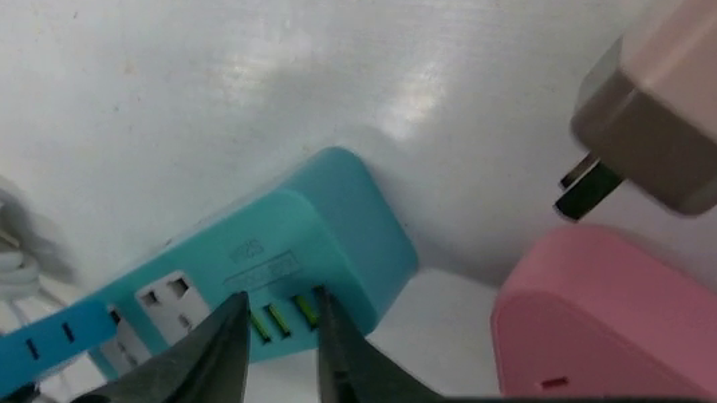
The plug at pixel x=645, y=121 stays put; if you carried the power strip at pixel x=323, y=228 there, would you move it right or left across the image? right
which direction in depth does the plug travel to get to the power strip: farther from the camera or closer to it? farther
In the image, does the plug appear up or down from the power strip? up
